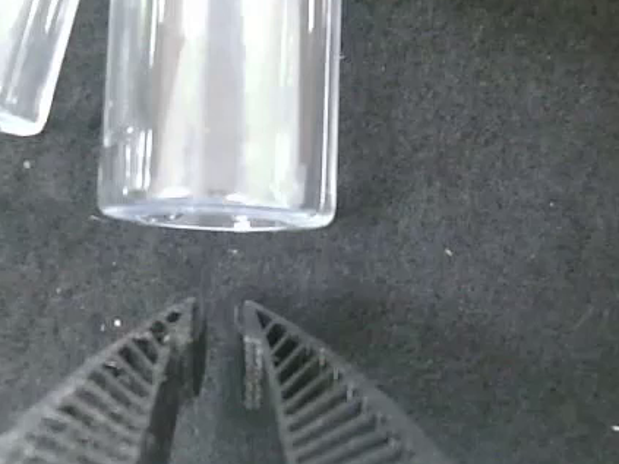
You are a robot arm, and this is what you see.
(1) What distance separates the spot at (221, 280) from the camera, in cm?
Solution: 13.3 centimetres.
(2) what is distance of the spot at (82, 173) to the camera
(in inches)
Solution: 5.2 inches.
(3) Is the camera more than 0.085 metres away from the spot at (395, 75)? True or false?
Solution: True.
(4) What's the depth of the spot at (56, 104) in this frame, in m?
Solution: 0.133 metres.
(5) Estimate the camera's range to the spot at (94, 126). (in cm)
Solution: 13.3 centimetres.
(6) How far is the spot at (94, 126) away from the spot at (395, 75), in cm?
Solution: 6.2 centimetres.
